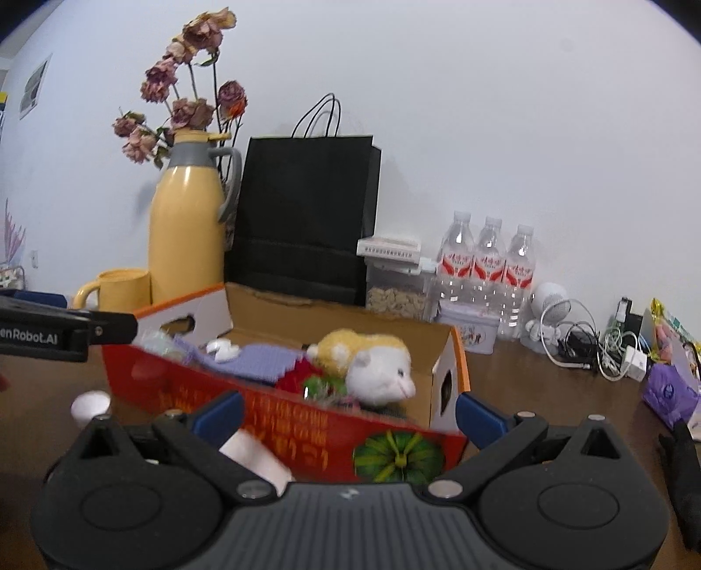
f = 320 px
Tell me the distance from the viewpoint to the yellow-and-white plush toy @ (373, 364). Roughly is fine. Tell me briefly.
Somewhere near 28 centimetres.
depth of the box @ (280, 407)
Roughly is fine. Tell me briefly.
Approximately 20 centimetres.
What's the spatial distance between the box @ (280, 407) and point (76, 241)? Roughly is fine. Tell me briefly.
Close to 125 centimetres.
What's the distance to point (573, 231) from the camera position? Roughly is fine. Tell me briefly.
Estimated at 54 centimetres.
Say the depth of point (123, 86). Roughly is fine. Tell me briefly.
Looks like 68 centimetres.
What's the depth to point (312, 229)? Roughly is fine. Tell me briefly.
55 centimetres or so.
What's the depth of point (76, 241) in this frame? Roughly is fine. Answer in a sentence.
I'd say 88 centimetres.
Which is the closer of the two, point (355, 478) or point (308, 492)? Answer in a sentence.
It's point (308, 492).
